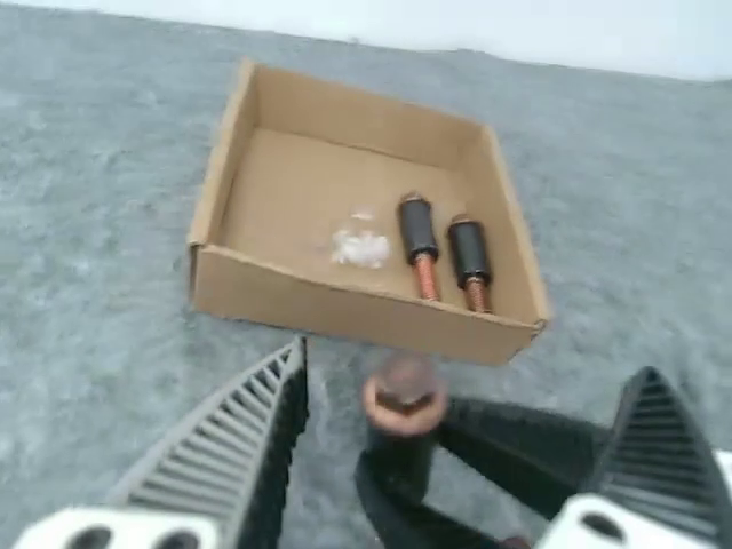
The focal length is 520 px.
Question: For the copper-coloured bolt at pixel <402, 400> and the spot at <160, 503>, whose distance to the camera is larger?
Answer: I think the copper-coloured bolt at pixel <402, 400>.

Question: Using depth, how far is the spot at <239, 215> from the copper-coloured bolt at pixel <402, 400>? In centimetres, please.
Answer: My estimate is 19.2 cm.

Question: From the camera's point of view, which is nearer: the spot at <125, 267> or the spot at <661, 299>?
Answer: Closer: the spot at <125, 267>

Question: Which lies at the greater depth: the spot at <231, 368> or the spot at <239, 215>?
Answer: The spot at <239, 215> is further.

